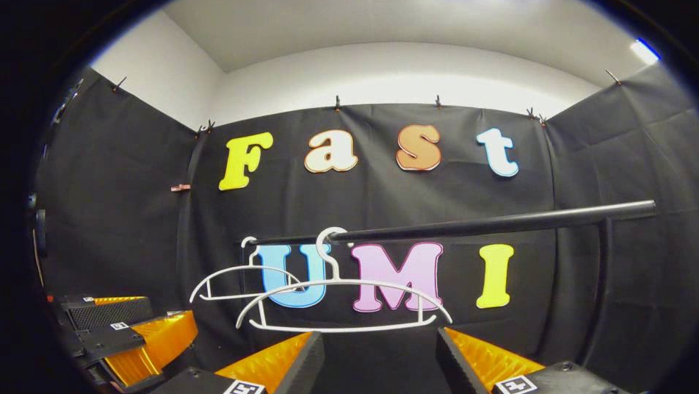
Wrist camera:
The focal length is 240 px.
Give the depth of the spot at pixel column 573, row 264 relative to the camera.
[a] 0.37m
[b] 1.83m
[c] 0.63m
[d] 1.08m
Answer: c
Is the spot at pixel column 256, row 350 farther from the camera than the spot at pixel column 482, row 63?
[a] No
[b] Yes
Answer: a
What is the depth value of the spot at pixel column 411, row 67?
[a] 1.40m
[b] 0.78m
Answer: a
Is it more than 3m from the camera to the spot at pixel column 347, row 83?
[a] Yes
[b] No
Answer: b
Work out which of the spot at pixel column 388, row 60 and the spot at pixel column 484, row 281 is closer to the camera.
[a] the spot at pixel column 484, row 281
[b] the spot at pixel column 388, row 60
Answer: a
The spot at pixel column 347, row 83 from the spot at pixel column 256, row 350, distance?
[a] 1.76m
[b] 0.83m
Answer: a
